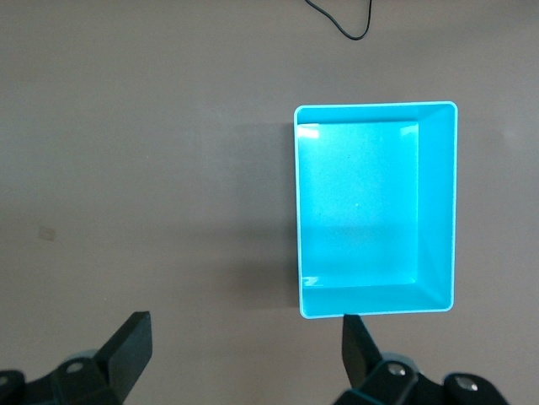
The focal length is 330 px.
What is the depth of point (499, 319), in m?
0.608
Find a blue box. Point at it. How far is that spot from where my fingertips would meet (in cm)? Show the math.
Where the fingertips would meet: at (250, 322), depth ~ 16.4 cm
Blue box: at (376, 164), depth ~ 58.0 cm
Ahead = object depth - fingertip depth = 58.0 - 16.4 = 41.6 cm
Right of the fingertips ~ 19.8 cm
Down from the fingertips ~ -13.0 cm
Total distance = sqrt(ahead**2 + right**2 + down**2) = sqrt(41.6**2 + 19.8**2 + (-13.0)**2) = 47.9 cm
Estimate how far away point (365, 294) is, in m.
0.560
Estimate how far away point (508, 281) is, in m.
0.603
